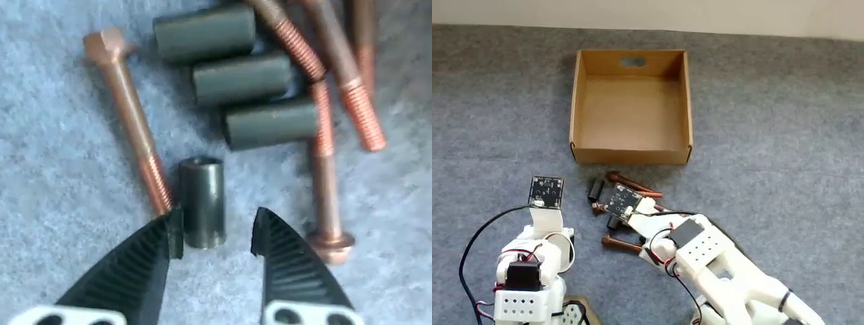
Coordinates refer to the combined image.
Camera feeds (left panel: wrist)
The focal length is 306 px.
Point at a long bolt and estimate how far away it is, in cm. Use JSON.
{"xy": [132, 115], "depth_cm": 11.0}
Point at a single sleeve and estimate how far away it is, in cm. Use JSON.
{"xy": [203, 196], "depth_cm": 11.7}
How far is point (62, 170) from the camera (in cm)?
12.0
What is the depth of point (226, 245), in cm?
13.4
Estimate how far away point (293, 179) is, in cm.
13.0
